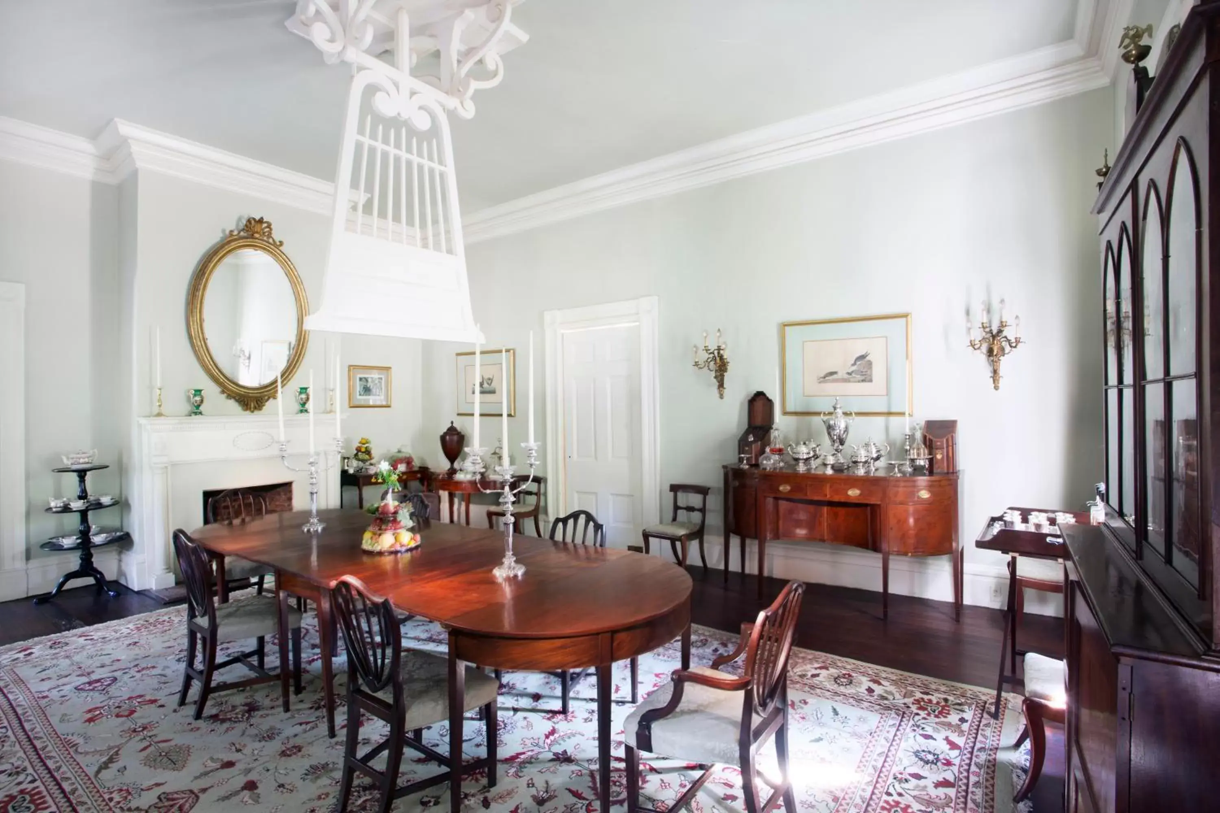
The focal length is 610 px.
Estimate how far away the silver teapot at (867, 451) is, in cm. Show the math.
Edge pixels: (852, 450), (888, 451)
True span ≈ 24.6 cm
Span in pixels = √((888 − 852)² + (451 − 450)²) = 36 px
Distance from the camera = focal length × true span ÷ span in pixels = 610 × 24.6 ÷ 36 = 416.8 cm
